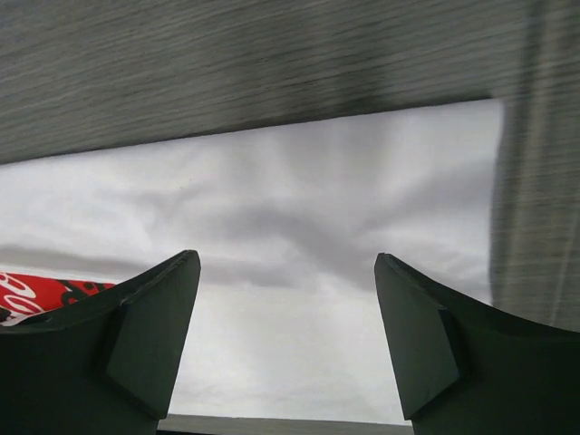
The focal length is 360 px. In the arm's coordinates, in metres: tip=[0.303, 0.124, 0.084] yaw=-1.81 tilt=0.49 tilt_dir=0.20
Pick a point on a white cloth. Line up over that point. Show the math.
White cloth: pixel (288, 210)
Spot straight below the gripper: (311, 202)
Error right in the image ~ -0.014 m
Error up in the image ~ -0.006 m
Image right, in the arm's axes = (cos(yaw), sin(yaw)) = (cos(-1.81), sin(-1.81)) = (-0.237, -0.972)
Image up, in the arm's axes = (-sin(yaw), cos(yaw)) = (0.972, -0.237)
Move = error right * image right + error up * image up = -0.014 * (-0.237, -0.972) + (-0.006) * (0.972, -0.237) = (-0.003, 0.015) m
New position = tip + move = (0.303, 0.124) + (-0.003, 0.015) = (0.300, 0.139) m
Distance to move = sqrt((-0.003)**2 + 0.015**2) = 0.015 m
Lined up to begin with (within 0.02 m)? 0.015 < 0.02, so yes
